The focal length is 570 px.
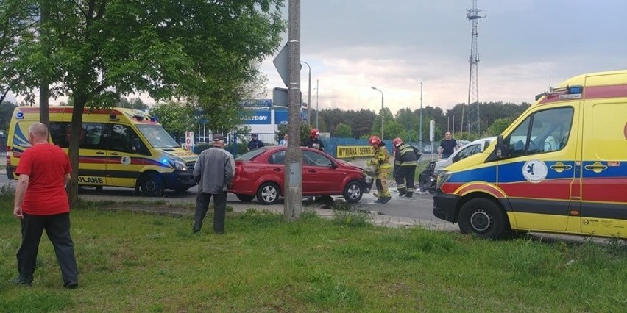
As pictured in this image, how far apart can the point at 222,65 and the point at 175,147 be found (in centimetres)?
564

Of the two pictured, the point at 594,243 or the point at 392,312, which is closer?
the point at 392,312

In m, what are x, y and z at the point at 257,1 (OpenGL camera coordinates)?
(-1.12, 3.11, -11.36)

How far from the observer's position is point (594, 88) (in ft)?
25.8

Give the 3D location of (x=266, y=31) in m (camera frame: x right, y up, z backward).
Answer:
(-1.00, 2.64, -11.95)

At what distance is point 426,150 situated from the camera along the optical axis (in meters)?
67.6

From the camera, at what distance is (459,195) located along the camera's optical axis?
29.2 ft

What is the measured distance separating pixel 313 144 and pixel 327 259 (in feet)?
34.3

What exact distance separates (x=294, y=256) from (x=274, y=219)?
10.2 feet

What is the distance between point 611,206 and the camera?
24.8 feet

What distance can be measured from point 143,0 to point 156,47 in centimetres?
107

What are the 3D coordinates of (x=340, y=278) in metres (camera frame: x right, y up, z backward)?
(0.28, -1.27, -5.89)

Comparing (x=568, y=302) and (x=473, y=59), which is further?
(x=473, y=59)

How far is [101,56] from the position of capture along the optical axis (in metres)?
10.4

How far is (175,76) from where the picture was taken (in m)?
9.77

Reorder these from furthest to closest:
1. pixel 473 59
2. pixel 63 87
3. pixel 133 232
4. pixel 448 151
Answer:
pixel 473 59 → pixel 448 151 → pixel 63 87 → pixel 133 232

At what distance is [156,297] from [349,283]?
6.27ft

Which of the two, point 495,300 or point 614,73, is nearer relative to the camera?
point 495,300

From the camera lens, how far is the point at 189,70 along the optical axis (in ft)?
35.1

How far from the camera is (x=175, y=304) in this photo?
520 centimetres

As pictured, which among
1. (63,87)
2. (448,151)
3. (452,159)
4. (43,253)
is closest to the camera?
(43,253)

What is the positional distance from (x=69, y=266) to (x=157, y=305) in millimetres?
1224

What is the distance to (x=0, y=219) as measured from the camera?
980 centimetres
